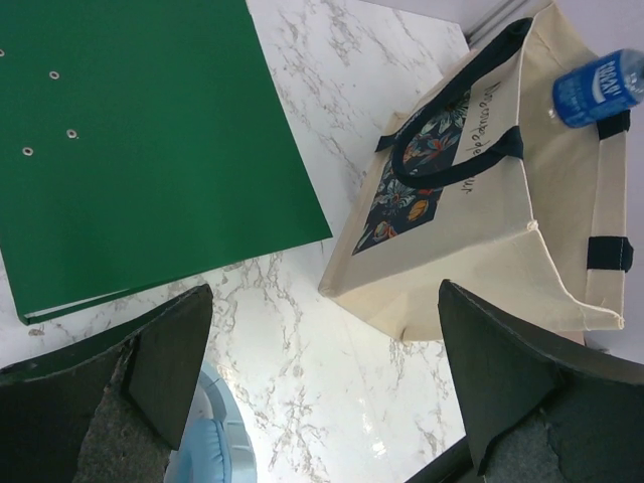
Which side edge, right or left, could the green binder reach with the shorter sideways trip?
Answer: left
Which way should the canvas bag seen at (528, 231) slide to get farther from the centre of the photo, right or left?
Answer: right
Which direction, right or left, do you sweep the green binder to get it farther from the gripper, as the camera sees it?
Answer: left
